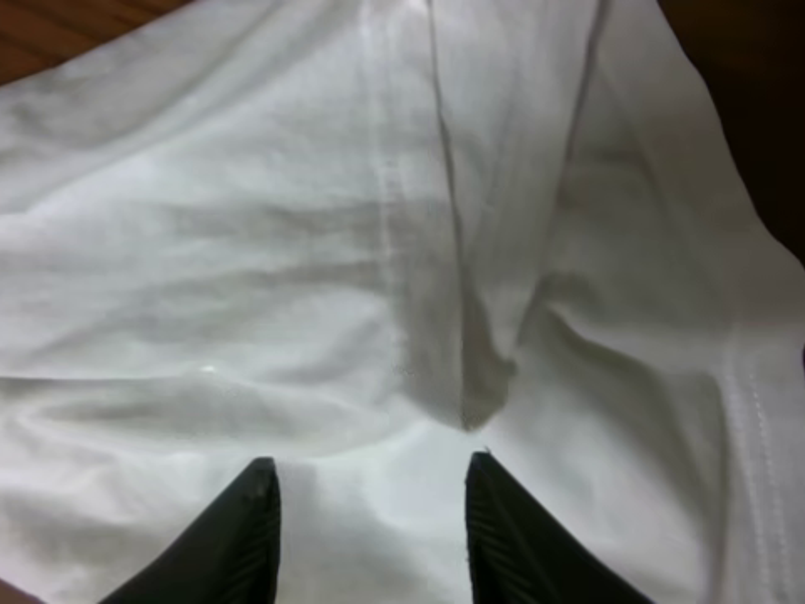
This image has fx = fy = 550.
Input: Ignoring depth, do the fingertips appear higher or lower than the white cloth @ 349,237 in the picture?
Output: Lower
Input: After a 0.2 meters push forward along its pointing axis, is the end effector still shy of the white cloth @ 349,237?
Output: No
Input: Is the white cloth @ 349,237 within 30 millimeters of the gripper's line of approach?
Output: Yes
